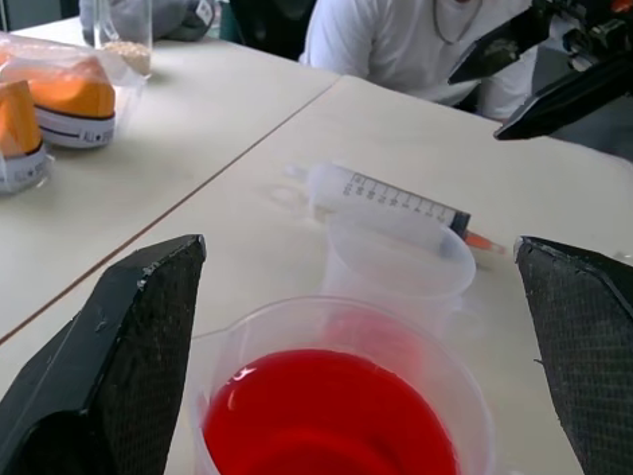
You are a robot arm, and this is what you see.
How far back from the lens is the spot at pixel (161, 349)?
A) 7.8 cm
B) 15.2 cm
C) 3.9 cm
A
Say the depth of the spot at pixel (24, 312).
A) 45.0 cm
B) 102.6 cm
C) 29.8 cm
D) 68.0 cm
C
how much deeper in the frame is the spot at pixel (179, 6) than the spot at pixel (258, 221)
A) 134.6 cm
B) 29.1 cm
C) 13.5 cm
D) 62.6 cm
B
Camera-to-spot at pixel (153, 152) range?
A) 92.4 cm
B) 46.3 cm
B
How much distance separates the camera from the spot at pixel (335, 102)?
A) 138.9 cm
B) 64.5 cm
B
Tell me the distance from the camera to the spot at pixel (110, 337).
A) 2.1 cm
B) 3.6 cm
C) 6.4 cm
C
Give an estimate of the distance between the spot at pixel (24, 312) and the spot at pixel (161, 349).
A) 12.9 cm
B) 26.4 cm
B
